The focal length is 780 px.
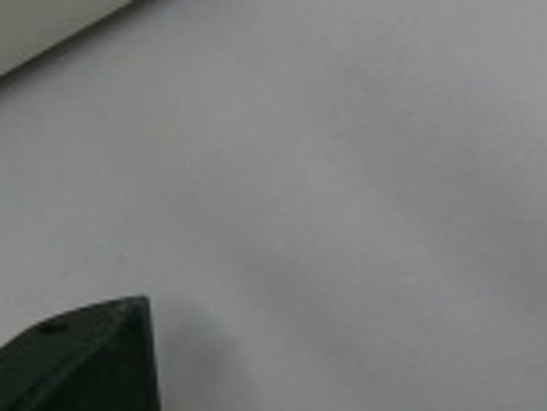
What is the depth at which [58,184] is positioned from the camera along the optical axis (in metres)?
0.140

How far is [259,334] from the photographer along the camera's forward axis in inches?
4.70

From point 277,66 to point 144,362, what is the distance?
6.7cm

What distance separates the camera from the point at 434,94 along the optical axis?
0.436 ft

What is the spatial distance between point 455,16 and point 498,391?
0.070 metres

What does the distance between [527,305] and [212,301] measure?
1.89 inches

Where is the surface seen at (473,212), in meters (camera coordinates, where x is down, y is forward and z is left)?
(0.001, 0.121, -0.032)

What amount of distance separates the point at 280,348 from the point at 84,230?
0.128ft

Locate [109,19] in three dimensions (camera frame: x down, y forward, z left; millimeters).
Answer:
(-33, 155, 28)

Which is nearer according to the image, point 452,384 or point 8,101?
point 452,384

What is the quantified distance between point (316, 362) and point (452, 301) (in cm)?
2.2

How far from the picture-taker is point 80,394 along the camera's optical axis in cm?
7.9

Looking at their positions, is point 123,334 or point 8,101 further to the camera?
point 8,101

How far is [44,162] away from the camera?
14.3cm

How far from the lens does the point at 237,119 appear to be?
0.456ft

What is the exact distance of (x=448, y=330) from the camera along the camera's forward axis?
0.112 meters

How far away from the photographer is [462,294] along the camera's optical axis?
11.4 centimetres

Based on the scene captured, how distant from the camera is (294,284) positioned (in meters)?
0.122

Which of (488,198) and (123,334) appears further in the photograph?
(488,198)

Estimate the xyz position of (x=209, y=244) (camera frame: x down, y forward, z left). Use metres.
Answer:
(0.006, 0.129, 0.009)

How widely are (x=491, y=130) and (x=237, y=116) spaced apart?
43 millimetres
